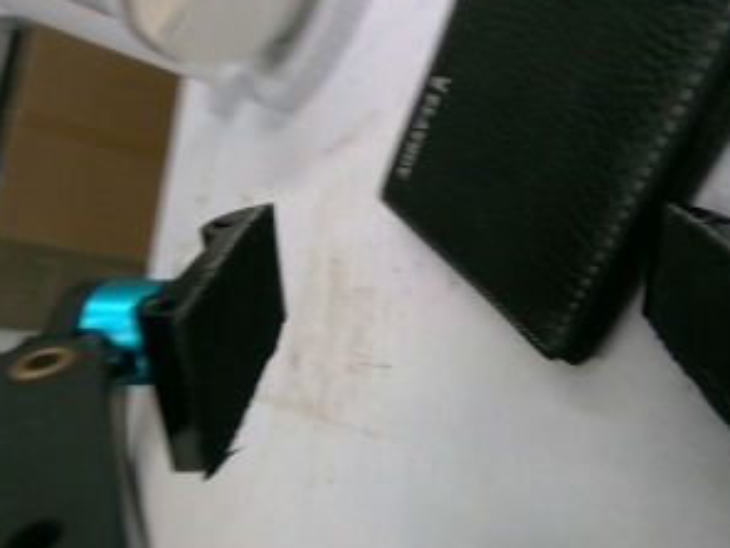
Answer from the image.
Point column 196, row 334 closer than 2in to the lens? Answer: no
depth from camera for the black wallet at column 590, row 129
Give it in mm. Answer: 105mm
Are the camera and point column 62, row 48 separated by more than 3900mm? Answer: no
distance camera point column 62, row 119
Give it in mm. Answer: 1793mm
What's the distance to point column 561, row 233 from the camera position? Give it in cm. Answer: 10.8cm
